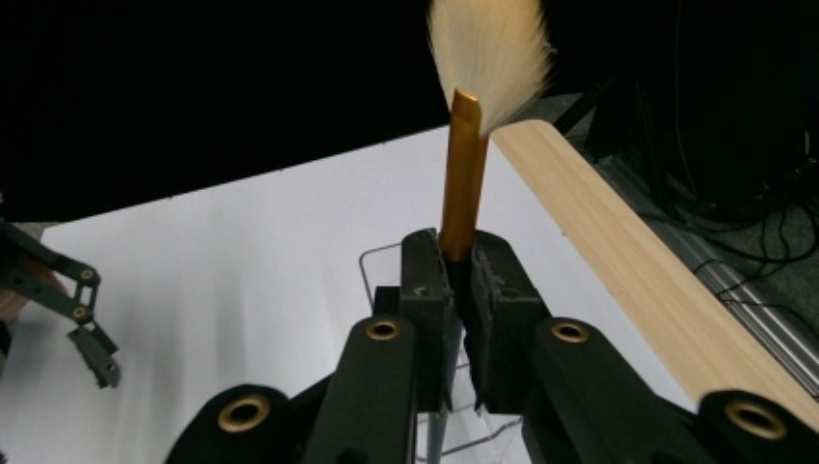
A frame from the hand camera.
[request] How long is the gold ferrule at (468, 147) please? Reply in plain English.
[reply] Along its longest axis, the gold ferrule at (468, 147) measures 37 millimetres.
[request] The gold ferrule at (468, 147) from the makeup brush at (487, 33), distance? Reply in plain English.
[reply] A string stretched from the gold ferrule at (468, 147) to the makeup brush at (487, 33) would measure 22 millimetres.
